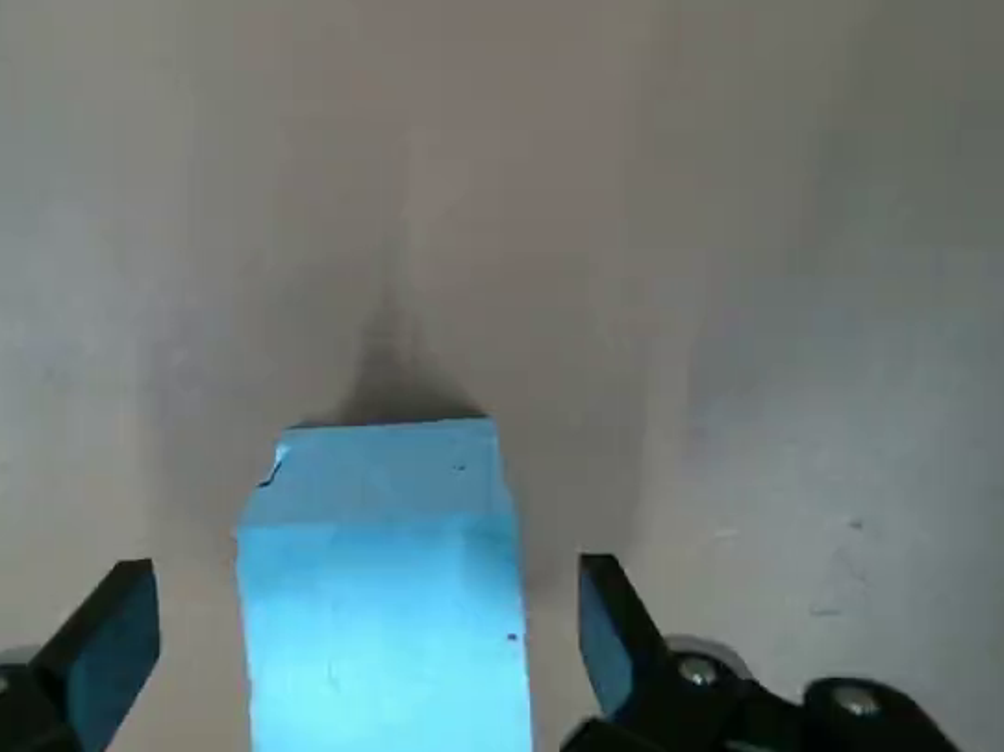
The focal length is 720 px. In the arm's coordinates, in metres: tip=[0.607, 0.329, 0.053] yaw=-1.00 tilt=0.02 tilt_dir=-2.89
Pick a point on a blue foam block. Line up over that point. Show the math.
Blue foam block: pixel (384, 606)
Where the gripper would land: (374, 561)
Error right in the image ≈ 0.002 m
Error up in the image ≈ -0.004 m
Image right, in the arm's axes = (cos(yaw), sin(yaw)) = (cos(-1.00), sin(-1.00)) = (0.540, -0.841)
Image up, in the arm's axes = (-sin(yaw), cos(yaw)) = (0.841, 0.540)
Move = error right × image right + error up × image up = 0.002 × (0.540, -0.841) + (-0.004) × (0.841, 0.540) = (-0.002, -0.004) m
New position = tip + move = (0.607, 0.329) + (-0.002, -0.004) = (0.605, 0.325) m
Length of the move = √((-0.002)² + (-0.004)²) = 0.004 m
Lined up to begin with (within 0.02 m)? 0.004 < 0.02, so yes
